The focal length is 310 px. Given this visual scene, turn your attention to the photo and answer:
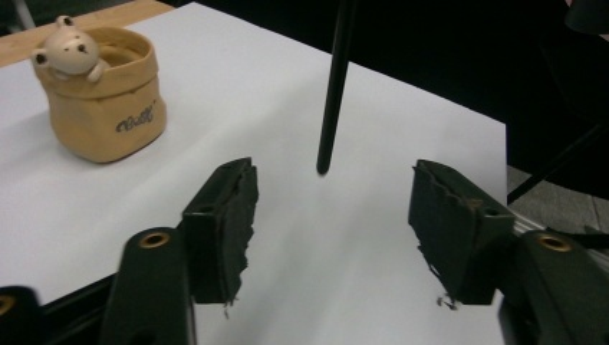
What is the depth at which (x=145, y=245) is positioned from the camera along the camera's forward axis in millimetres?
65

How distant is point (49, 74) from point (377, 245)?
0.255 m

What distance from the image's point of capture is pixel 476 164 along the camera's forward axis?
34.1 centimetres

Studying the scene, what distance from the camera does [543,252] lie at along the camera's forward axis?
0.063 meters

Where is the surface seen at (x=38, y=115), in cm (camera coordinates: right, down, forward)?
(-23.5, -5.0, 27.2)

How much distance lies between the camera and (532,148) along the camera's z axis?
940 mm

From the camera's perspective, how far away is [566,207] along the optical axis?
4.267ft

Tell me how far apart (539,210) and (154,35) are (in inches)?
58.03

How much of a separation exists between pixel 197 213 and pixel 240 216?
0.017 metres

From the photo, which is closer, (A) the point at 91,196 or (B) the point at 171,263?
(B) the point at 171,263

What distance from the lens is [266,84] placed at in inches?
14.76

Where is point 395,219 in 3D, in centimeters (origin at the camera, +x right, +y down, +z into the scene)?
(7.8, 4.0, 26.6)

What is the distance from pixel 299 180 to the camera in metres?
0.277

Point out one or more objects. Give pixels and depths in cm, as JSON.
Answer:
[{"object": "tan bear pot", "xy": [101, 101], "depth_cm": 21.5}]

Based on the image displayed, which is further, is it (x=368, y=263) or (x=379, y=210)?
(x=379, y=210)

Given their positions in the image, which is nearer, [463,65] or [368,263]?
[368,263]

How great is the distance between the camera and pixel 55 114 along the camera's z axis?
0.226m

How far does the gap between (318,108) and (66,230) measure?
0.844 feet
